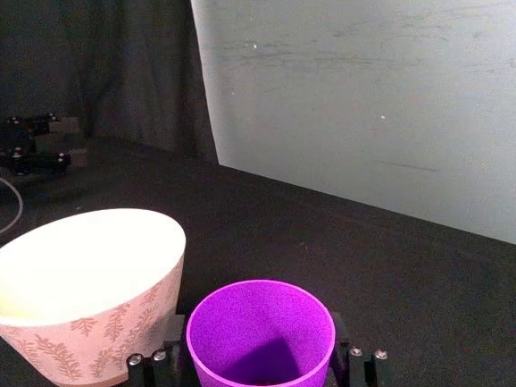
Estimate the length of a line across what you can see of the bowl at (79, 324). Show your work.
Real size ~ 12.8 cm
Opposite edges: (21, 356), (159, 213)
Size in pixels = sqrt((159 - 21)**2 + (356 - 213)**2) = 199 px
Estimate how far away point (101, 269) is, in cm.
29.5
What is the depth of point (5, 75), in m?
0.746
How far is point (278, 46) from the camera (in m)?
0.784
